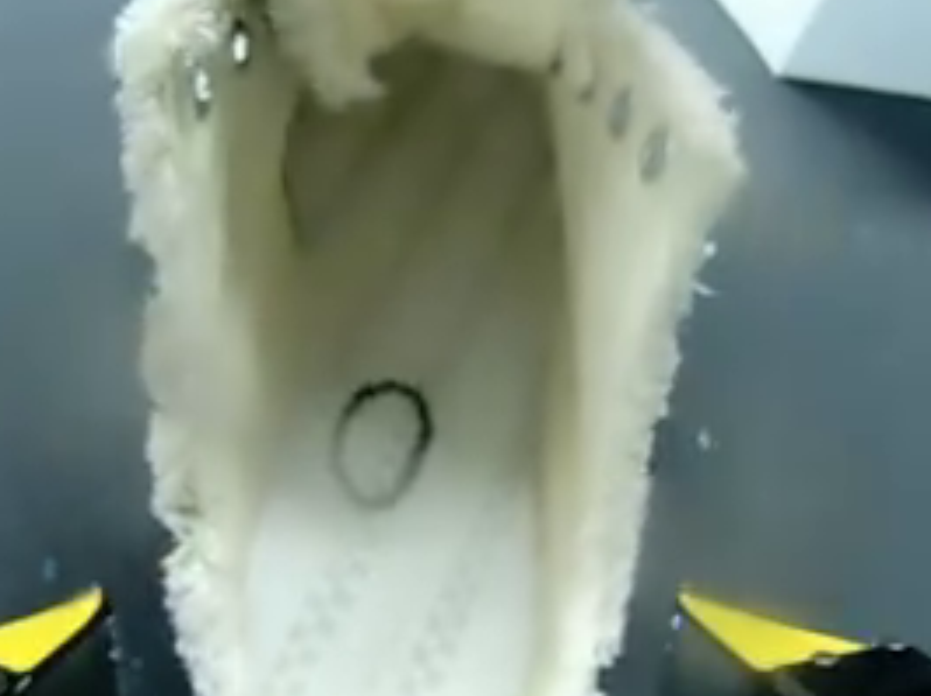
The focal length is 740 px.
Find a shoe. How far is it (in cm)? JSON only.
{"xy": [432, 173], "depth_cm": 21.0}
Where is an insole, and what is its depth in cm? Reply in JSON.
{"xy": [390, 627], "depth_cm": 14.3}
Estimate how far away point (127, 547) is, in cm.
15.6
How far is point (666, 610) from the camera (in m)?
0.17
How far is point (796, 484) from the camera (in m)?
0.19
